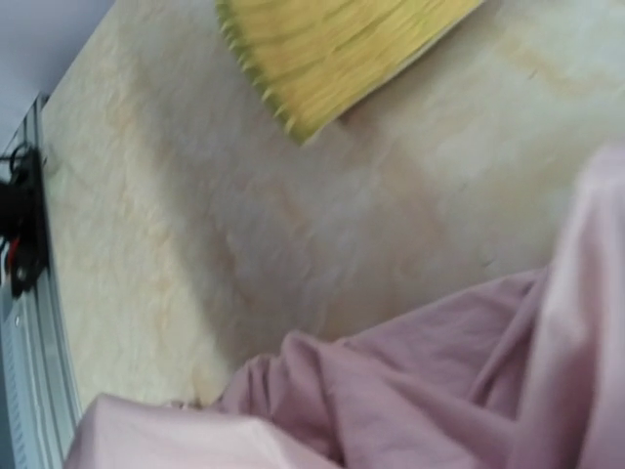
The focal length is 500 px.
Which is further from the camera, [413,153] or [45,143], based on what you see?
[45,143]

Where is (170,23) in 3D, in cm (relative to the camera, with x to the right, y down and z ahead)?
(-13.0, -20.0, 44.3)

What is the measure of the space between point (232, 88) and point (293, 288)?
16.4cm

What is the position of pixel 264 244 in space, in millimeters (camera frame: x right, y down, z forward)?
(-25, 6, 282)

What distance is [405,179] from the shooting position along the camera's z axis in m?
0.235

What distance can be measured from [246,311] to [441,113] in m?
0.148

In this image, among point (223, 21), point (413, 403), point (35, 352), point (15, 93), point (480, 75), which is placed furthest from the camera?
point (15, 93)

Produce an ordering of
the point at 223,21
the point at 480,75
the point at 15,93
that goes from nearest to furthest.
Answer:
the point at 480,75 → the point at 223,21 → the point at 15,93

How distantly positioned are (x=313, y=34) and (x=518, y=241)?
0.567ft

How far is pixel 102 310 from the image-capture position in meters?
0.373

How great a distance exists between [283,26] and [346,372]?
0.742 ft

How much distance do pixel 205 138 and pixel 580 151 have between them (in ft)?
0.812

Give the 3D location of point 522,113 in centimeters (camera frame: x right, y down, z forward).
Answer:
(9.5, -5.3, 20.7)

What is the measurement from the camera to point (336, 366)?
171 mm

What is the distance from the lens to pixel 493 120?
0.215 meters

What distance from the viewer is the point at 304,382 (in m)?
0.172

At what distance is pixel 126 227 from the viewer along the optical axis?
1.255ft

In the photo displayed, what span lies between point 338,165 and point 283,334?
9.4 centimetres

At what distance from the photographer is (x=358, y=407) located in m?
0.158

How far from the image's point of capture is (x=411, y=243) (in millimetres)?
224

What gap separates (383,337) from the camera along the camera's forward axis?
0.719ft

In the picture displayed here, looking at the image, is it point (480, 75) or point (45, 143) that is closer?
point (480, 75)
